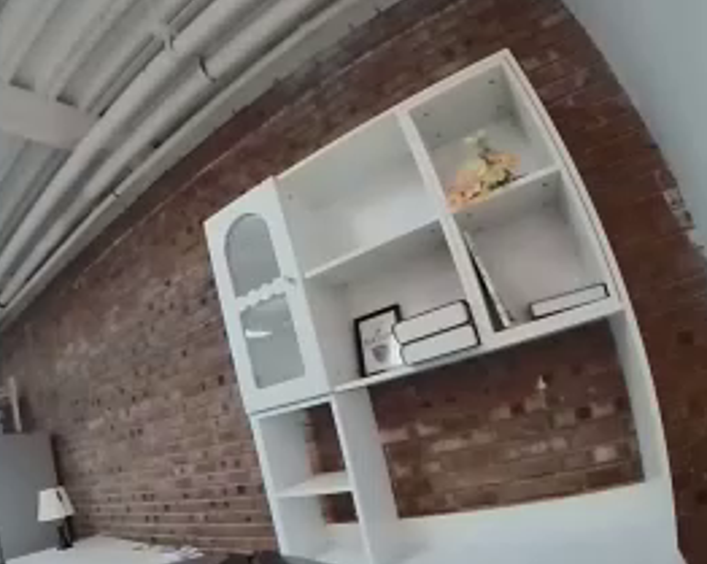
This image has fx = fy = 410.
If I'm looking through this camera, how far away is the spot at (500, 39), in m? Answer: around 1.301 m
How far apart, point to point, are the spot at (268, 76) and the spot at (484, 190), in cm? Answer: around 116.4 cm
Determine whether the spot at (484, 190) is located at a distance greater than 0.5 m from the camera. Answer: yes
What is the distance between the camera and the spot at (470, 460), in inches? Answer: around 45.2 in
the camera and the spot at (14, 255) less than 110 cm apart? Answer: no
